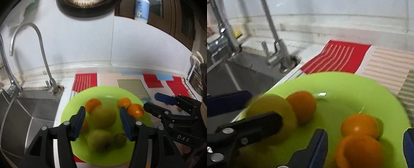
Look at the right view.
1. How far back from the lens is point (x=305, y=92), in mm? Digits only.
236
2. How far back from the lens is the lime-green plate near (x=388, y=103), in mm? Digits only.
203
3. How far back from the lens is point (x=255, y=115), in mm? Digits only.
169
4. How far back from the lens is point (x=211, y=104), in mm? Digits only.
170
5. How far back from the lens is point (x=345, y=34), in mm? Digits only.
355
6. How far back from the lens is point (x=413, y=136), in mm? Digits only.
94
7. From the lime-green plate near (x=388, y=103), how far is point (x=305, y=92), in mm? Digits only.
98
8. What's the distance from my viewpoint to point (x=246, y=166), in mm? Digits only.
168
